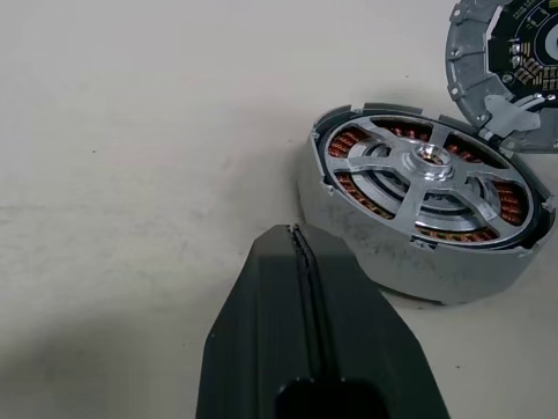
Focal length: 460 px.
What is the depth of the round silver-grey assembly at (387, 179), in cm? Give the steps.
True size ≈ 9.1 cm
Edge pixels: (313, 128), (520, 271)
Apparent size = √((520 - 313)² + (271 - 128)²) = 252 px
Depth = focal length · true size / apparent size = 460 · 9.1 / 252 = 16.6 cm
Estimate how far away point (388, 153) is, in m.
0.182
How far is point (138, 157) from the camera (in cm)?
19.6
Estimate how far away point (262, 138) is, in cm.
22.3
